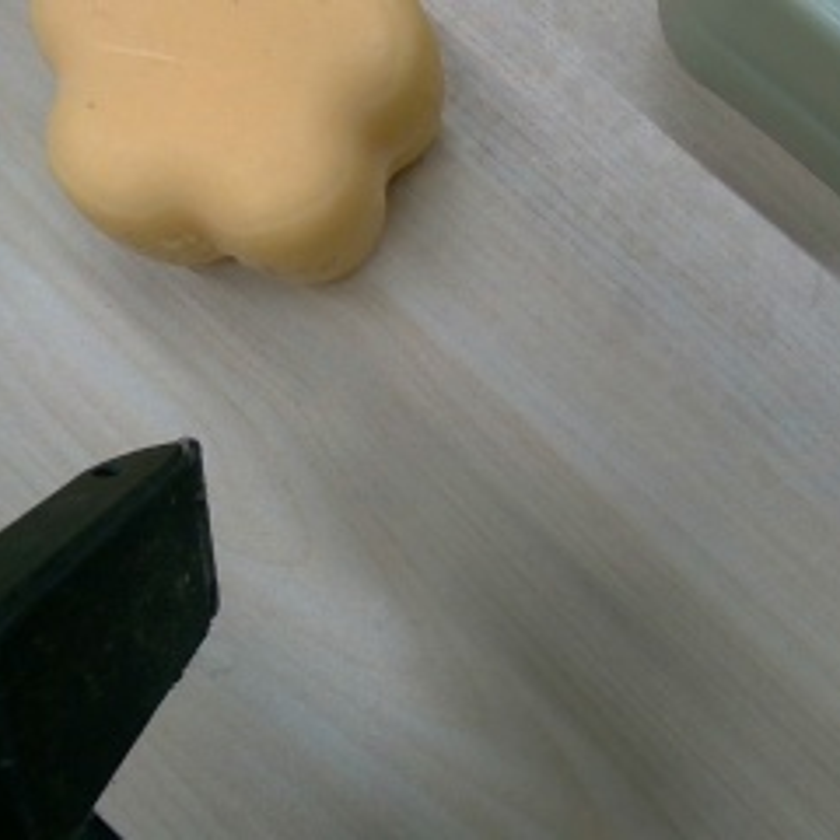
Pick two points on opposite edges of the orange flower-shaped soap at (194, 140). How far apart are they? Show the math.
True size ≈ 5.8 cm
Edges: (50, 140), (428, 140)
Size in pixels = 428 − 50 = 378 px
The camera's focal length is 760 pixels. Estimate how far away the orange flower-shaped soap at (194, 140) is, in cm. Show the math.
Depth = focal length × true size / size in pixels = 760 × 5.8 / 378 = 11.7 cm
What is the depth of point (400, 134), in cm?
12.5
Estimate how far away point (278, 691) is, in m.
0.141
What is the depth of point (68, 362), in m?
0.146
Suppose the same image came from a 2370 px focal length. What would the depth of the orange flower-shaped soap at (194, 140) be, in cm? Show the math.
Depth = focal length × true size / size in pixels = 2370 × 5.8 / 378 = 36.4 cm
